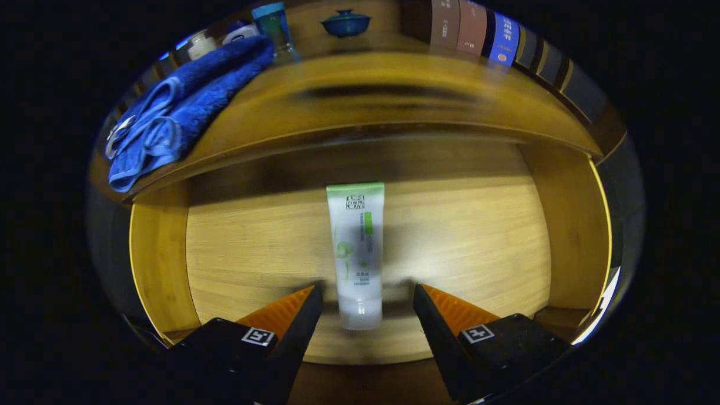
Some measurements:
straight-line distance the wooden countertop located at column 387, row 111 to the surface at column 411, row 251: 14 cm.
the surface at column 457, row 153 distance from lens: 19 cm.
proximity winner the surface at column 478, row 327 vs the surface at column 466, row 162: The surface at column 478, row 327.
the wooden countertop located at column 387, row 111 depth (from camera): 7 cm.
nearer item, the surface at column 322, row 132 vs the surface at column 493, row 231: The surface at column 322, row 132.
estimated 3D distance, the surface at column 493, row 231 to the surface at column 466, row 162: 9 cm.
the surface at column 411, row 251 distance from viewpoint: 17 cm.
